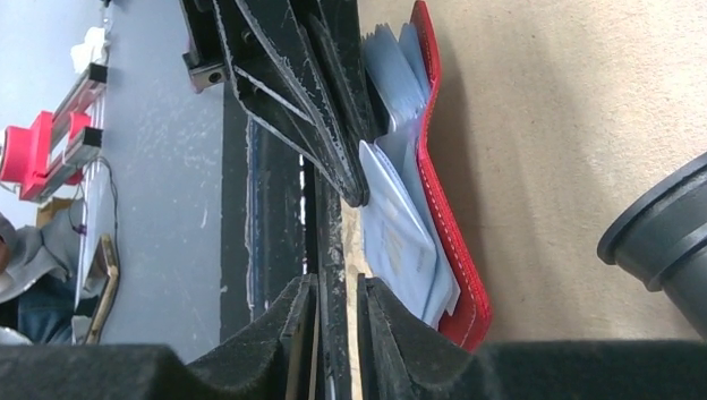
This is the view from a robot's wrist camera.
Operator: How long would a straight line from the card holder seen at (445, 243) to the surface at (622, 124) be, in cm?
Robot: About 8.7 centimetres apart.
Operator: How long would a straight line from the surface at (340, 10) to the surface at (403, 222) be, in cm?
Robot: About 8.1 centimetres apart.
Operator: How long would a straight line from the surface at (7, 168) to the surface at (177, 205) be, in cm?
Robot: About 66.1 centimetres apart.
Operator: How long would a straight line from the surface at (304, 288) to the surface at (394, 11) be, in cm?
Robot: About 22.0 centimetres apart.
Operator: nearer the camera? the card holder seen at (445, 243) or the surface at (177, 205)
Robot: The card holder seen at (445, 243) is closer.
Operator: hey which is further back, the surface at (304, 288) or the surface at (340, 10)
Robot: Farther: the surface at (340, 10)
Operator: Guess how far the surface at (622, 124) is from the lens. Give it in cm.
Robot: 19.2 centimetres, roughly.
